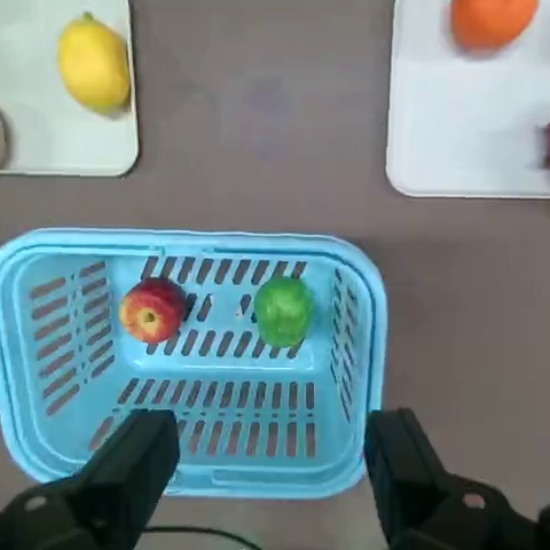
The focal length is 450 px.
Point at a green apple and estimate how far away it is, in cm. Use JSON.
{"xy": [283, 311], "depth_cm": 46.1}
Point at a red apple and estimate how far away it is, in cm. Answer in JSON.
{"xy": [154, 311], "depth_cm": 47.1}
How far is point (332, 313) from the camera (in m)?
0.513
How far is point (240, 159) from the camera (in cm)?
48.6
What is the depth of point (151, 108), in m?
0.473
